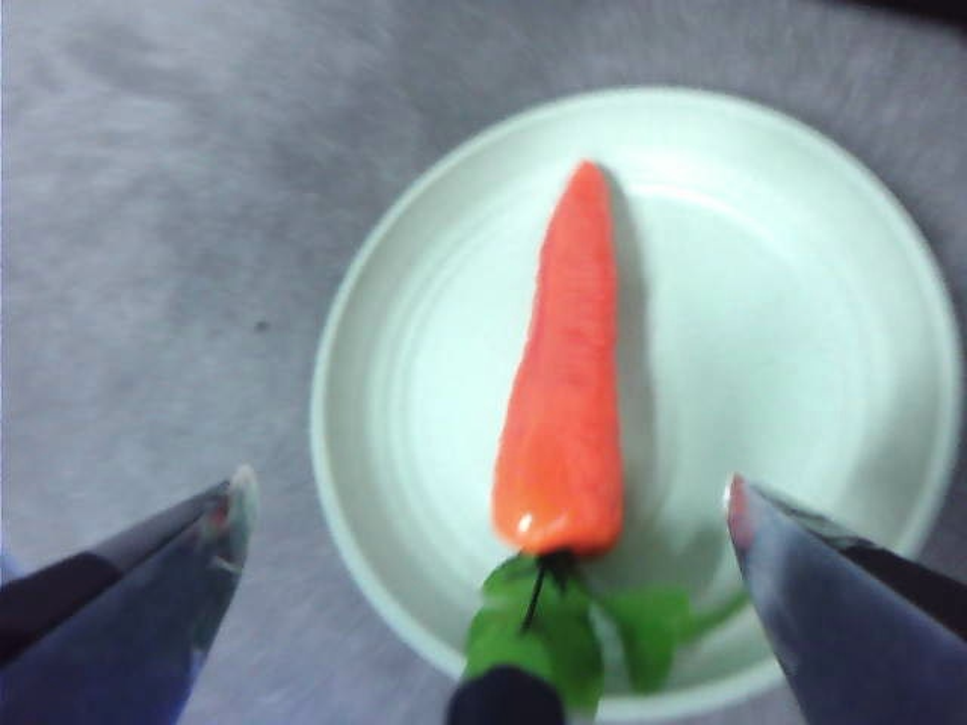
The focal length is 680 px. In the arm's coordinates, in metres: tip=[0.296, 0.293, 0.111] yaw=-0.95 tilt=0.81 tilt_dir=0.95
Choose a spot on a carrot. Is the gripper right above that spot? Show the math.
Carrot: pixel (555, 502)
Spot straight below the gripper: (589, 548)
Gap right in the image ≈ -0.003 m
Gap up in the image ≈ 0.008 m
Image right, in the arm's axes = (cos(yaw), sin(yaw)) = (cos(-0.95), sin(-0.95)) = (0.582, -0.813)
Image up, in the arm's axes = (-sin(yaw), cos(yaw)) = (0.813, 0.582)
Move = gap right × image right + gap up × image up = -0.003 × (0.582, -0.813) + 0.008 × (0.813, 0.582) = (0.005, 0.007) m
Goal = tip + move = (0.296, 0.293) + (0.005, 0.007) = (0.301, 0.300) m
Length of the move = √(0.005² + 0.007²) = 0.009 m
Lined up (within 0.02 m)? 0.009 < 0.02, so yes
